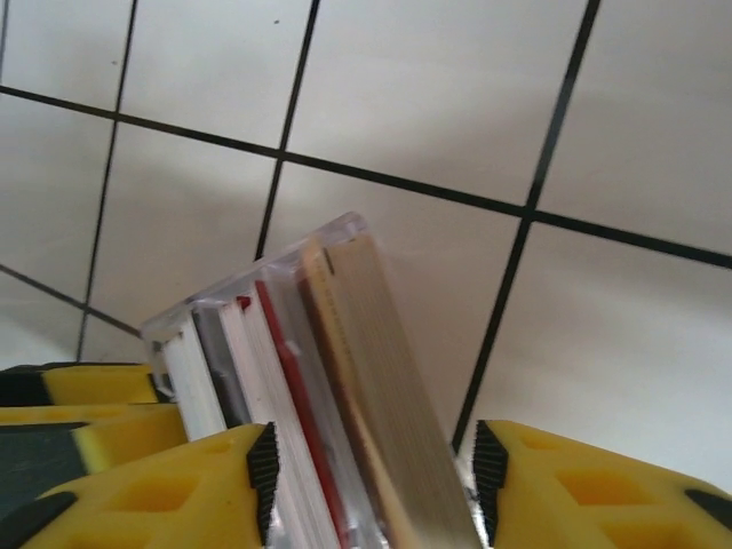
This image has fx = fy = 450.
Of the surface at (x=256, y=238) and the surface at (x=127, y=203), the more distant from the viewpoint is the surface at (x=127, y=203).
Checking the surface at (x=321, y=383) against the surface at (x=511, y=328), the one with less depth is the surface at (x=321, y=383).
